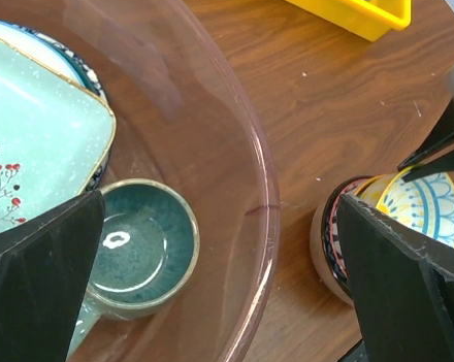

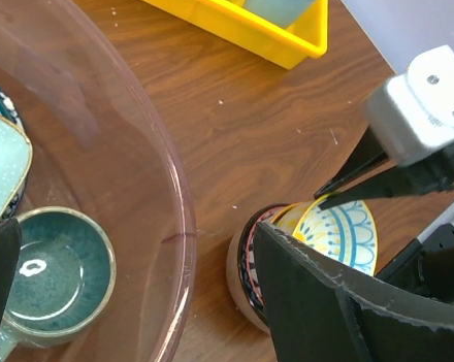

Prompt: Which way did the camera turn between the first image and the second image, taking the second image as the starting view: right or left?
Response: Left

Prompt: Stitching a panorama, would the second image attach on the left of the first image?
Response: No

